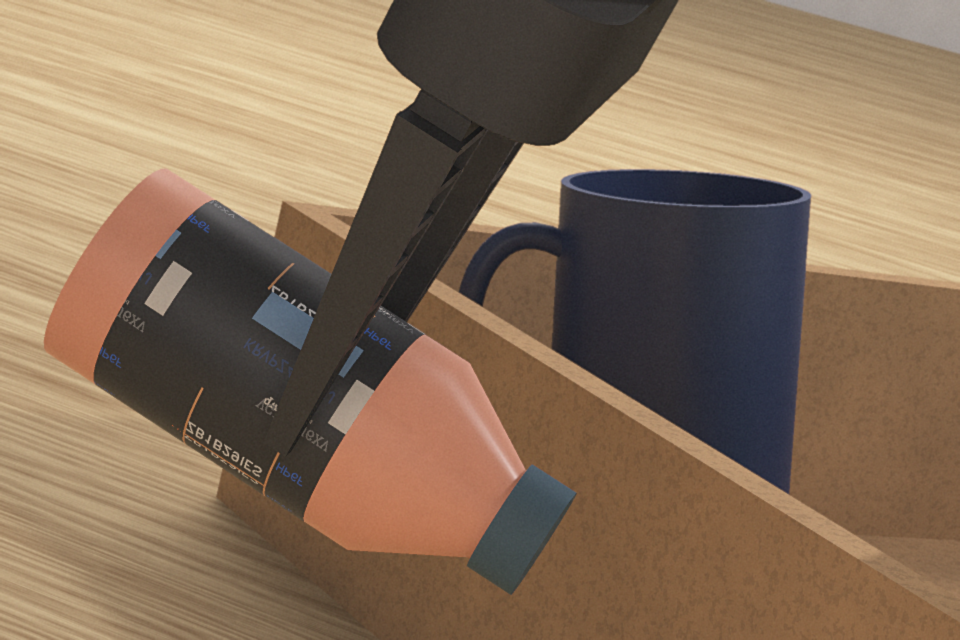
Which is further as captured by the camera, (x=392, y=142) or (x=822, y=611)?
(x=822, y=611)

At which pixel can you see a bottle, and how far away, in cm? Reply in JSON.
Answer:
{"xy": [229, 357], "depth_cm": 64.2}

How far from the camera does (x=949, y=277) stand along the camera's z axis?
6.423ft

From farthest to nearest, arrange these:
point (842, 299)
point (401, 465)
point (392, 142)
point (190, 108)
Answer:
point (190, 108) → point (842, 299) → point (401, 465) → point (392, 142)

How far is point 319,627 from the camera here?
3.031ft

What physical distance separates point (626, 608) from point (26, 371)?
421 mm

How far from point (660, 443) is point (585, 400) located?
4.2cm

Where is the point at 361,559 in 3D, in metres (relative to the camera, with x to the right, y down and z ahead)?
(-0.042, 0.084, 0.941)

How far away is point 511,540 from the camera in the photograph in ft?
2.121

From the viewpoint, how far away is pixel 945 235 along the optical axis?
7.069 feet

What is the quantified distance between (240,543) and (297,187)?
729 mm

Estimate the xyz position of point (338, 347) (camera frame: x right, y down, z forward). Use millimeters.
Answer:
(-33, 6, 616)

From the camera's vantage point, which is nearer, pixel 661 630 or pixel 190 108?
pixel 661 630

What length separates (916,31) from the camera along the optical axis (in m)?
3.966

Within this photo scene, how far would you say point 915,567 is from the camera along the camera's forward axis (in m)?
1.165

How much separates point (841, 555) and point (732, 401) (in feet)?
0.716

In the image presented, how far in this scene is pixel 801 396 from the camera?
1153mm

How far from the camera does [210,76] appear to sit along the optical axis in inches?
81.02
